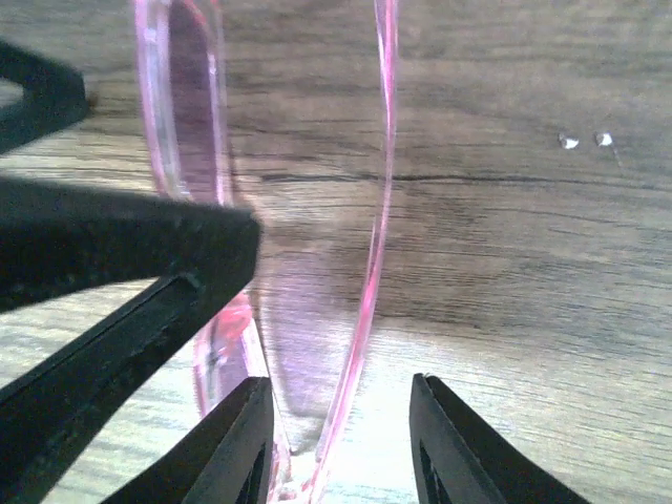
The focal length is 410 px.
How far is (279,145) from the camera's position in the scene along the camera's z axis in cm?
11.8

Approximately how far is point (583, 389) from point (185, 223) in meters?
0.113

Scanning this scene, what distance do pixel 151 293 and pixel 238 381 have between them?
0.073 meters

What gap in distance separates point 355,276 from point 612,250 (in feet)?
0.222

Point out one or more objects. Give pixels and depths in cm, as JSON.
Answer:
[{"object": "sunglasses", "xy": [373, 263], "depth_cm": 11.8}]

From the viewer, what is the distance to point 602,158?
10.1 centimetres

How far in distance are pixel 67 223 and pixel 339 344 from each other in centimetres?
9.2

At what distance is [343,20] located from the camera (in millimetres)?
108

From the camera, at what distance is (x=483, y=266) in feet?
0.367

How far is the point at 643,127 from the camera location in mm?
98

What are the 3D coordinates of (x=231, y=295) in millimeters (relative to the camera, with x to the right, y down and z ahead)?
(-20, 9, 80)

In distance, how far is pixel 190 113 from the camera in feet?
0.398

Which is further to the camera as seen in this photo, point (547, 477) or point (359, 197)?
point (359, 197)

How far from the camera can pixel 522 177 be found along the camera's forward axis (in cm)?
10.6

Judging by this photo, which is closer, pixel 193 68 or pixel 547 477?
pixel 547 477

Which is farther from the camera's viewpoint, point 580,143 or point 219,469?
point 580,143

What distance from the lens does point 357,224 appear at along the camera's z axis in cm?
11.7

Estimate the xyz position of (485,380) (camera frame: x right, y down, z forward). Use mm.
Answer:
(44, 37, 118)
